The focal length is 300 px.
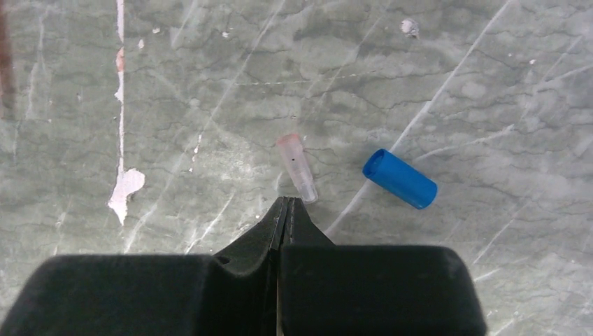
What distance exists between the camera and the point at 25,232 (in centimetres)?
16.2

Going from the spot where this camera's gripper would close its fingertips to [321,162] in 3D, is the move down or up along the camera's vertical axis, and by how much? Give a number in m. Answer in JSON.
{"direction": "up", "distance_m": 0.021}

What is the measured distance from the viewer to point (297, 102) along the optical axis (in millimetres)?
135

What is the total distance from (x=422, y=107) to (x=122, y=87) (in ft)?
0.439

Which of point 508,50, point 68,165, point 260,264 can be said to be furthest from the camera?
point 68,165

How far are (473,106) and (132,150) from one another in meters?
0.159

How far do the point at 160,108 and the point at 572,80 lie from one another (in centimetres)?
18.1

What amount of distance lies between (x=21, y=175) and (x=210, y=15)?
0.411 feet

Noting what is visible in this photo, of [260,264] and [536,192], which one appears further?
[536,192]

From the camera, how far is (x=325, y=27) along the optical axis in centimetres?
12.4

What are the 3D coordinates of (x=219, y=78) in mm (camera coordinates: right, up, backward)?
(-36, 38, -132)

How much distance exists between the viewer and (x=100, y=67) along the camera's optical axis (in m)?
0.131

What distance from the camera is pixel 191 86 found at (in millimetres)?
133

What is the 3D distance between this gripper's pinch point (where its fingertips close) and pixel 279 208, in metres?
0.024

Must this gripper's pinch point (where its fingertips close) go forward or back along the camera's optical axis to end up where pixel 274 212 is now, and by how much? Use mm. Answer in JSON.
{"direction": "back", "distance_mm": 28}

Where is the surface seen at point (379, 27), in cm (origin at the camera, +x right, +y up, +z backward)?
(3.2, 5.7, -12.4)

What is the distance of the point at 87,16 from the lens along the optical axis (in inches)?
4.88

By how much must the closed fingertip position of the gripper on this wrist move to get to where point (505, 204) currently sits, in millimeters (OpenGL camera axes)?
(108, 0, -2)

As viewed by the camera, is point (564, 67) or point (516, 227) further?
point (516, 227)

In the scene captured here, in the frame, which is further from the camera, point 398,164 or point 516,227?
point 516,227

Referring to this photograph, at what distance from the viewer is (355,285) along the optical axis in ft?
0.107

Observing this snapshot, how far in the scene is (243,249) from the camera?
0.271 ft

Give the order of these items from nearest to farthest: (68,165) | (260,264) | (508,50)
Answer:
(260,264)
(508,50)
(68,165)

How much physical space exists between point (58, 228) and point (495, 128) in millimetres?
226

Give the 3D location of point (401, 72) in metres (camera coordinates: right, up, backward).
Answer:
(0.043, 0.040, -0.130)

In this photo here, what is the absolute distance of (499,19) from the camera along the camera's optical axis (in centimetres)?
12.2
